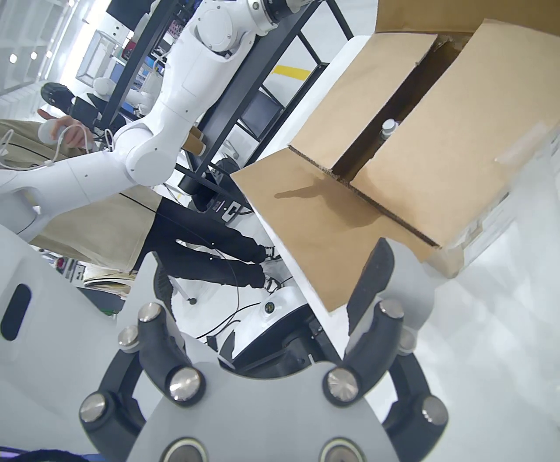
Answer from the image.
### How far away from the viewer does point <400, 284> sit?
About 3.1 inches

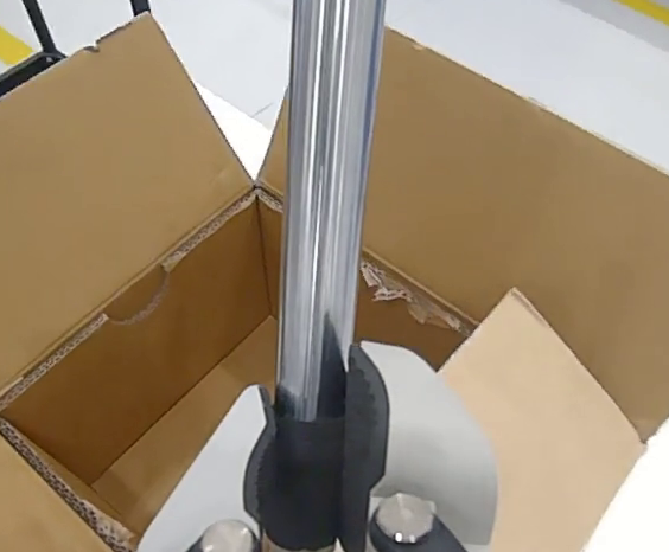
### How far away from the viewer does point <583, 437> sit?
About 11.7 inches

